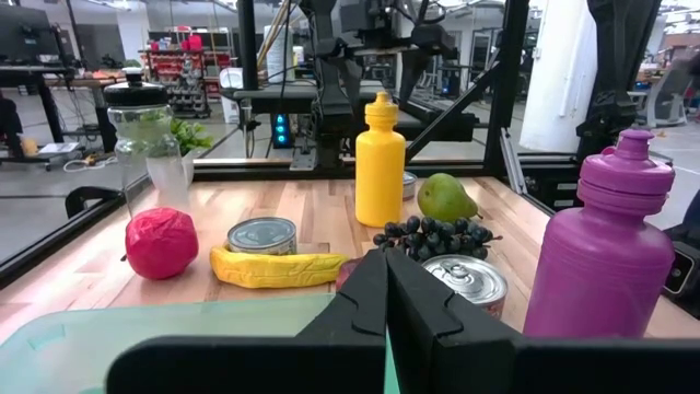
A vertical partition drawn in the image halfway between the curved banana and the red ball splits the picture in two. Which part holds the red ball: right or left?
left

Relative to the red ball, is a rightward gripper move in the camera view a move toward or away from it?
away from

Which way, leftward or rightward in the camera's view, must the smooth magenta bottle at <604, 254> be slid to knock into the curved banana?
leftward

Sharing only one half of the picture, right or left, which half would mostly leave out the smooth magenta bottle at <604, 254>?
left

